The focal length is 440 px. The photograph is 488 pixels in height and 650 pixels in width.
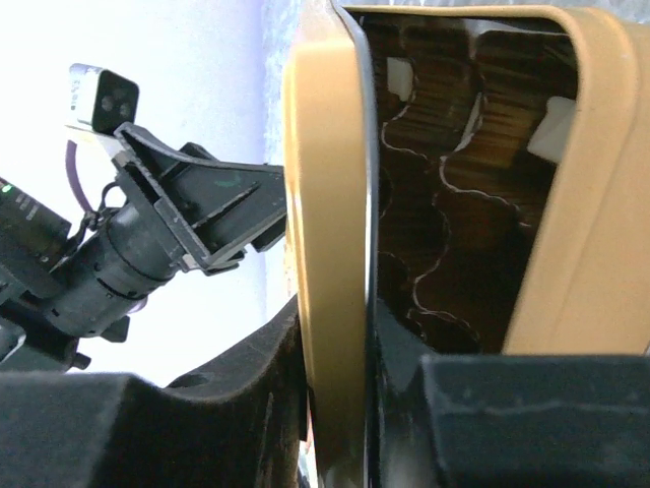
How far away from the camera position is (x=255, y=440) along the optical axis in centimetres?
6.2

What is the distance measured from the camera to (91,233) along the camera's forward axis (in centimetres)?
31.8

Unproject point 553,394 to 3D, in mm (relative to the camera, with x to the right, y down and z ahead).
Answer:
(17, 11, 32)

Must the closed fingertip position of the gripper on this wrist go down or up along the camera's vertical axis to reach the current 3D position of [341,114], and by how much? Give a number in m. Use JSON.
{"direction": "up", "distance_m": 0.040}

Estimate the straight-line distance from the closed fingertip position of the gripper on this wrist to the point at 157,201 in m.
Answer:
0.170

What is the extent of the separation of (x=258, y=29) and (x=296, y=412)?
2.340 feet

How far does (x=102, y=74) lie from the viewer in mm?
284

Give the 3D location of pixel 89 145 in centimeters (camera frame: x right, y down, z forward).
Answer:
(-15.3, -6.4, 29.8)

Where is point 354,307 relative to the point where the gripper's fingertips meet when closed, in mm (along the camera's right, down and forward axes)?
(0, -5, -62)

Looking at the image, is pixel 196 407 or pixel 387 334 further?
pixel 387 334

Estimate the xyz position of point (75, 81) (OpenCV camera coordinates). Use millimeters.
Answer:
(-156, -102, 286)

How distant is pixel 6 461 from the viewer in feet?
0.104

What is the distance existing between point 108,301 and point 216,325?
47.7 cm

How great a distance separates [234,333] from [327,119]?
752 millimetres

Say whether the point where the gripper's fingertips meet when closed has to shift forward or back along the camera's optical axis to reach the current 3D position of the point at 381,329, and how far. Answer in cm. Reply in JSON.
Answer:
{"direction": "back", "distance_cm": 4.7}

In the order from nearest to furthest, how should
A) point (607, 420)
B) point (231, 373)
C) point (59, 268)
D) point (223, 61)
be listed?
point (607, 420), point (231, 373), point (59, 268), point (223, 61)

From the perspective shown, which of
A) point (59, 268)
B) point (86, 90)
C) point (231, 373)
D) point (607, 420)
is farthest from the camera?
point (59, 268)

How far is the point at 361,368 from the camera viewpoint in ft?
0.305

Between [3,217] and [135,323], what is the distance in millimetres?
495

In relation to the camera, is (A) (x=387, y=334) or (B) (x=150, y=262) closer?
(A) (x=387, y=334)

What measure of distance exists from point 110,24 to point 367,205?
28.04 inches

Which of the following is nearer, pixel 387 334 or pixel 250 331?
pixel 387 334

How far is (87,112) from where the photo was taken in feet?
0.935

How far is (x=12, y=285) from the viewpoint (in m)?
0.293

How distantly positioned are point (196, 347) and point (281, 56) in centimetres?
49.3

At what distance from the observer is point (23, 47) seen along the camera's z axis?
619 mm

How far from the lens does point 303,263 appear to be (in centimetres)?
8.4
